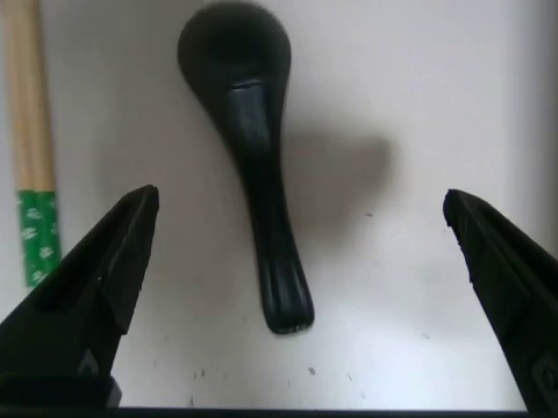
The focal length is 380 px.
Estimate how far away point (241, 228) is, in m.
0.181
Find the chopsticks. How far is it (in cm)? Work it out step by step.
Pixel: (28, 151)
Opposite edges: (12, 144), (51, 140)
Apparent size = √((51 − 12)² + (144 − 140)²) = 39 px
Actual size ≈ 1.7 cm
Distance from the camera = focal length × actual size ÷ apparent size = 380 × 1.7 ÷ 39 = 16.6 cm
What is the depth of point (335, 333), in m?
0.184
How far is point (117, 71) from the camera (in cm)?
17.7
